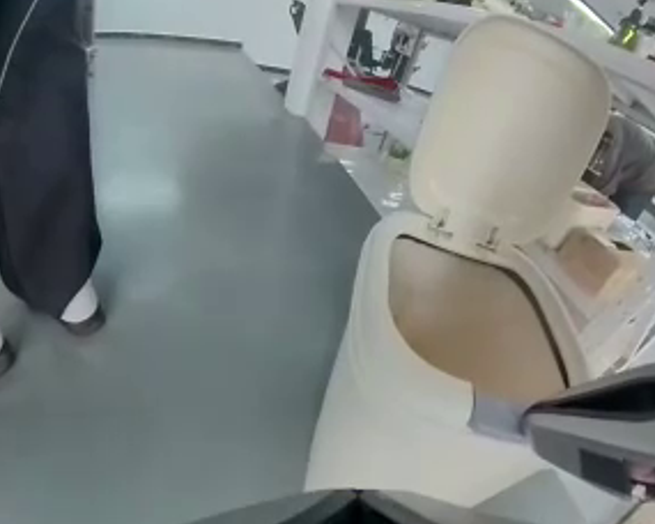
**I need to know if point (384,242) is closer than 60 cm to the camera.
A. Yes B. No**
A. Yes

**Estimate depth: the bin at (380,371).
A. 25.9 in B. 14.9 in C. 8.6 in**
C. 8.6 in

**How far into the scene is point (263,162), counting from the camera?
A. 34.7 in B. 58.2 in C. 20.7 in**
B. 58.2 in

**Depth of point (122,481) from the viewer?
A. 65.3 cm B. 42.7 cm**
B. 42.7 cm

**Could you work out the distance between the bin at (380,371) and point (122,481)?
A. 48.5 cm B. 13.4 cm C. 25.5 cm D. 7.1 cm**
A. 48.5 cm

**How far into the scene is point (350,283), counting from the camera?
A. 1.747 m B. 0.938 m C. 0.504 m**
B. 0.938 m

